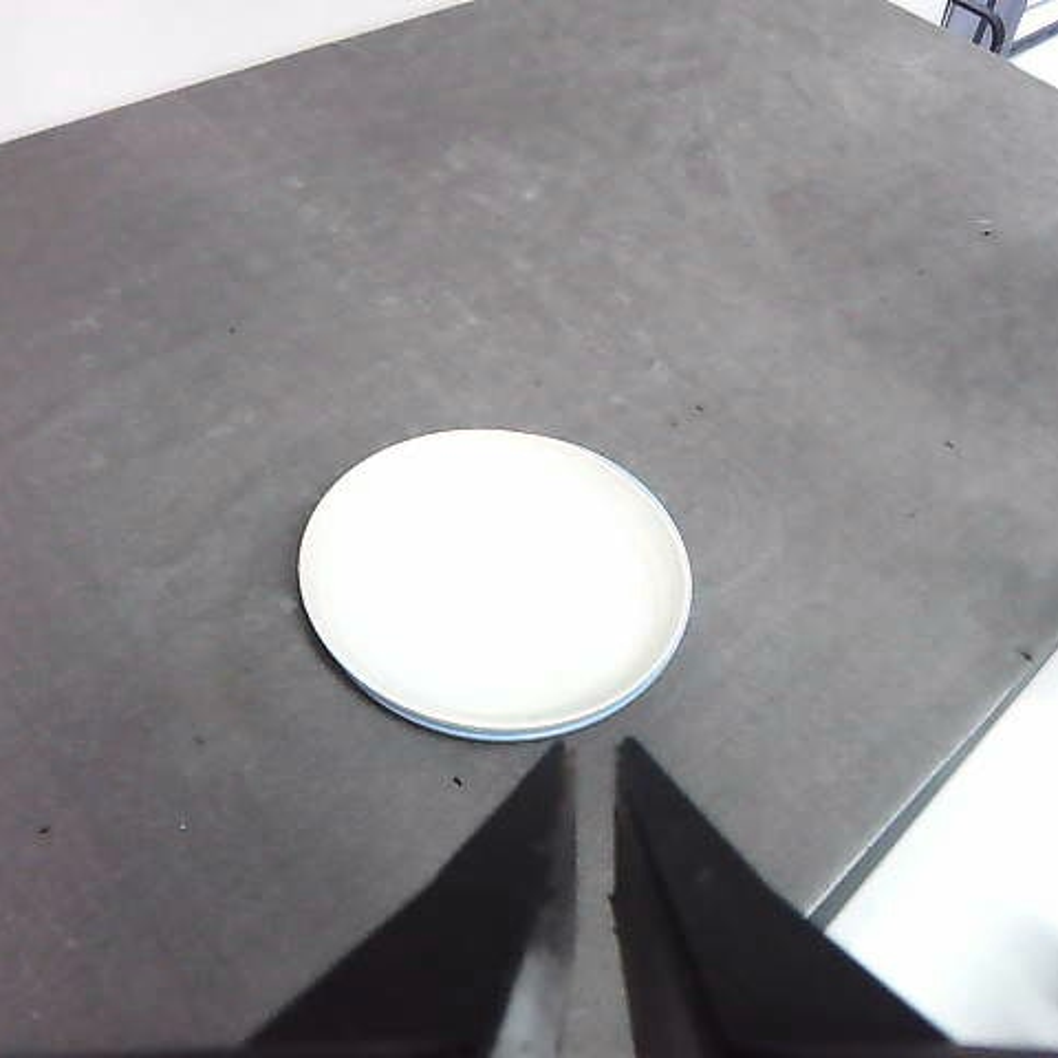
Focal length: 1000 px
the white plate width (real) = 21 centimeters
